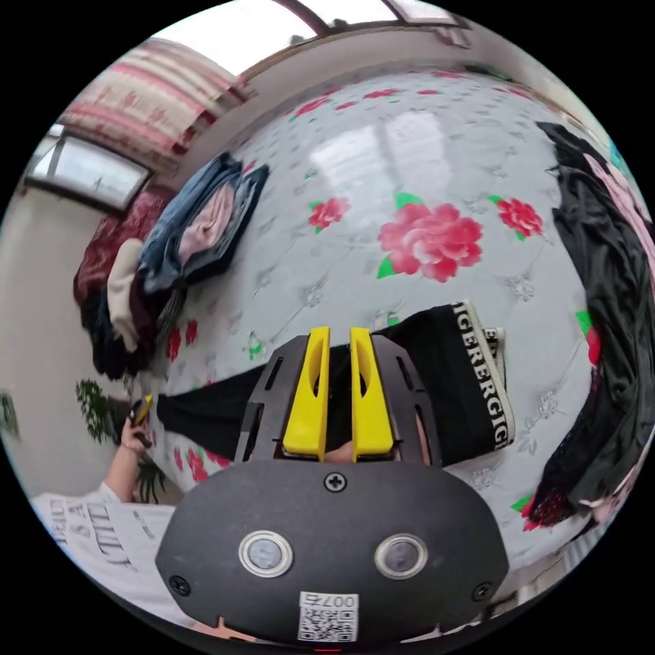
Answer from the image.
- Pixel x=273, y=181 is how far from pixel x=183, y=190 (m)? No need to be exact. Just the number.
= 0.24
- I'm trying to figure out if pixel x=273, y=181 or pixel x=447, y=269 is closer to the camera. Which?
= pixel x=447, y=269
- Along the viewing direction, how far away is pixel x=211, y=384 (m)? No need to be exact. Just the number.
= 0.35
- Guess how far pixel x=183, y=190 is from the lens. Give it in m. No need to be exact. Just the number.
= 0.27
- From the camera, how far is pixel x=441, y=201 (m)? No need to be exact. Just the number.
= 0.21
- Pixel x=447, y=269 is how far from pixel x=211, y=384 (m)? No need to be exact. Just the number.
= 0.46
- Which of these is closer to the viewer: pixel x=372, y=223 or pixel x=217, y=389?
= pixel x=372, y=223
